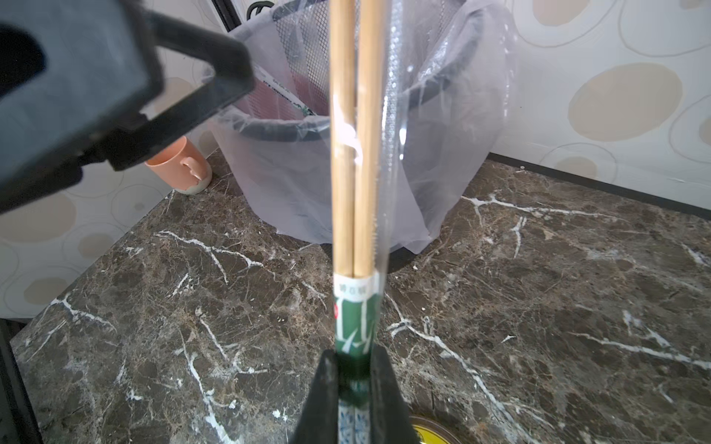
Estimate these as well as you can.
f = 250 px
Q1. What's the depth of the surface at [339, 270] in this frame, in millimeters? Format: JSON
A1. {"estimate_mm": 79}

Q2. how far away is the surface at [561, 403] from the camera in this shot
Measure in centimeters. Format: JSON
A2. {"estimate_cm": 26.2}

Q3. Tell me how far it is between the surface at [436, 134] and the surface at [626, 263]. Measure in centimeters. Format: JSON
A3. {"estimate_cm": 34.7}

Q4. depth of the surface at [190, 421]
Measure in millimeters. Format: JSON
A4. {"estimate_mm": 321}

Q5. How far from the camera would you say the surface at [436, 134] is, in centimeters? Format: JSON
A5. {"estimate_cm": 17.0}

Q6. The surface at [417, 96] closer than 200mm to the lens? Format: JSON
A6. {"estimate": true}

